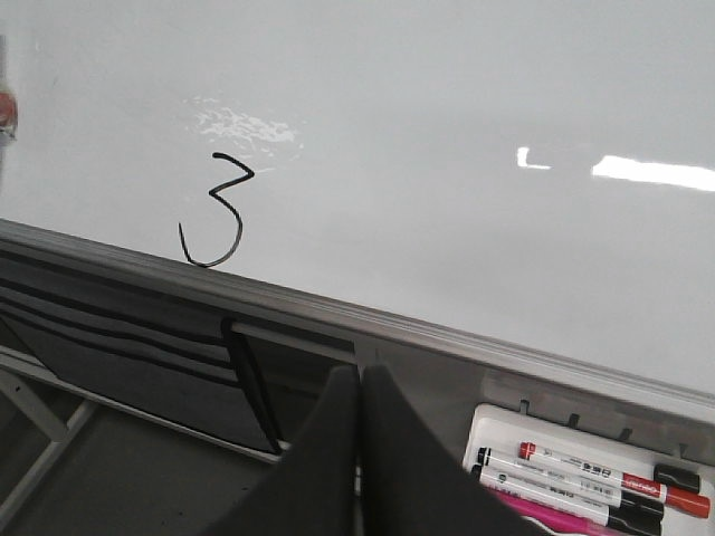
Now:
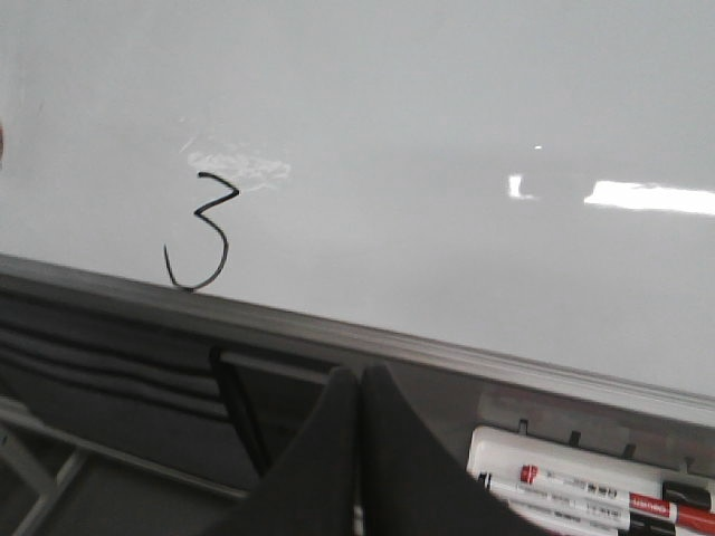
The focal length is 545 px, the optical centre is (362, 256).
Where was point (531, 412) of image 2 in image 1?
[532, 394]
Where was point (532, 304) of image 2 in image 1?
[540, 297]
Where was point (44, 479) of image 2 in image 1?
[55, 425]
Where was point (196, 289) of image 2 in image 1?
[210, 266]
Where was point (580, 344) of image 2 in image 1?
[585, 337]
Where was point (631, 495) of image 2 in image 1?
[624, 475]
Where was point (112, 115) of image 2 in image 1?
[126, 88]
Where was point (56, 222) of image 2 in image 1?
[71, 193]
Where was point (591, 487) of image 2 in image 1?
[586, 466]
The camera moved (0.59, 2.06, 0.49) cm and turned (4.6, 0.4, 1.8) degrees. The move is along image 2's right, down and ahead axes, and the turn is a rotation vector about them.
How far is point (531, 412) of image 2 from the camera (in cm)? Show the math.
Same point in image 1: (532, 394)
Lens distortion: small
Without the rotation = (532, 394) rotated by (-4.6, -0.4, -1.8) degrees = (537, 436)
Disparity in y = 436 − 412 = 24 px
Pixels from centre = 436 − 256 = 180 px
Depth = (focal length × move down − pixels from centre × move ahead) ÷ disparity = (545 × 2.06 − 180 × 0.49) ÷ 24 = (1122.7 − 88.2) ÷ 24 = 1034.5 ÷ 24 = 43.1 cm
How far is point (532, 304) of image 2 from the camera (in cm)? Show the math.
Same point in image 1: (540, 297)
Lens distortion: small
Without the rotation = (540, 297) rotated by (-4.6, -0.4, -1.8) degrees = (539, 336)
Disparity in y = 336 − 304 = 32 px
Pixels from centre = 336 − 256 = 80 px
Depth = (focal length × move down − pixels from centre × move ahead) ÷ disparity = (545 × 2.06 − 80 × 0.49) ÷ 32 = (1122.7 − 39.2) ÷ 32 = 1083.5 ÷ 32 = 33.9 cm
